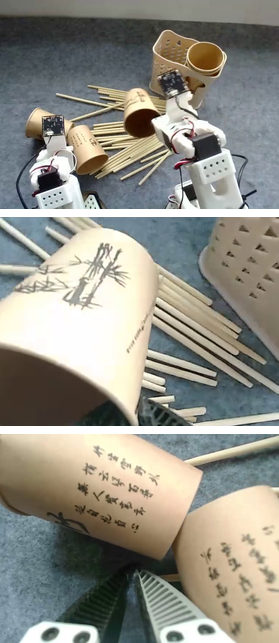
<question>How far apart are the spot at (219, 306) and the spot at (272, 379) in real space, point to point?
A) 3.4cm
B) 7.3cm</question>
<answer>B)</answer>
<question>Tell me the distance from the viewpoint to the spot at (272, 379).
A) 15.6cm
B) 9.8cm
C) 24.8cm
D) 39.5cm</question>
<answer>C)</answer>
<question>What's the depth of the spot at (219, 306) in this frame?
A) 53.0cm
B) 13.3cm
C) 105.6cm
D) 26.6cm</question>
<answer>D)</answer>
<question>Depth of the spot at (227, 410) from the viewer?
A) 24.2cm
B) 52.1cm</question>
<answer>A)</answer>
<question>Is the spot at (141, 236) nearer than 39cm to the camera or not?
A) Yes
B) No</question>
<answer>A)</answer>
